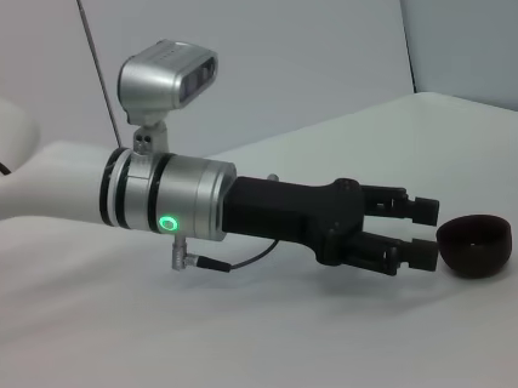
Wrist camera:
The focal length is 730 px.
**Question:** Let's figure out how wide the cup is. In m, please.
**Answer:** approximately 0.048 meters

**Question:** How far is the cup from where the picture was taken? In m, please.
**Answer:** approximately 0.527 meters

